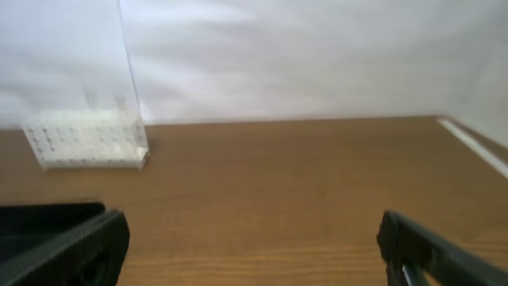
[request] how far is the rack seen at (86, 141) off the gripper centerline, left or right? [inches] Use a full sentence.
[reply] The lateral offset of the rack seen at (86, 141) from the gripper fingertips is 11.9 inches left.
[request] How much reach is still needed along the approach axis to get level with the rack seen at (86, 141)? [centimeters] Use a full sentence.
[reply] Only counting the approach direction, the rack seen at (86, 141) is forward of the fingertip plane by 27.9 centimeters.
